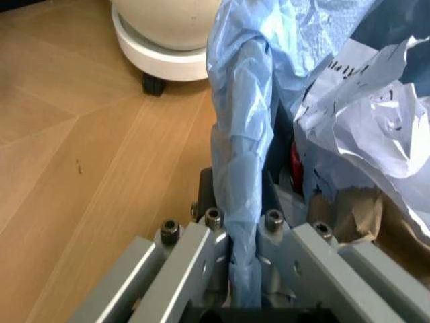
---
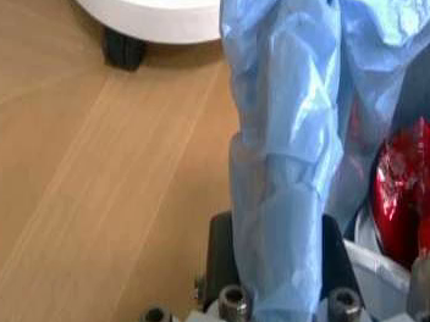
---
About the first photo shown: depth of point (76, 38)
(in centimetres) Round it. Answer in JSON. {"estimate_cm": 66}
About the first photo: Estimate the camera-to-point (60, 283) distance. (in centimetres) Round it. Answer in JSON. {"estimate_cm": 41}
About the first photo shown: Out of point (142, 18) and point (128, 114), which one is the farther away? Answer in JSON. {"estimate": "point (128, 114)"}
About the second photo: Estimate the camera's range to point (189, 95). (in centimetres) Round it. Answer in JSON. {"estimate_cm": 57}
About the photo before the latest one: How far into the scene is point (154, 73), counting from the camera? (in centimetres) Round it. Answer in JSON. {"estimate_cm": 51}
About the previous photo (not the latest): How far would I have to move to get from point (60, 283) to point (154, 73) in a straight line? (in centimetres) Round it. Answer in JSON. {"estimate_cm": 38}
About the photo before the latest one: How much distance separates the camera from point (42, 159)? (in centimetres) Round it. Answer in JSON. {"estimate_cm": 50}
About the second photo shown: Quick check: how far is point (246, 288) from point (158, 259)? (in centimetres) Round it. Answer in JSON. {"estimate_cm": 38}
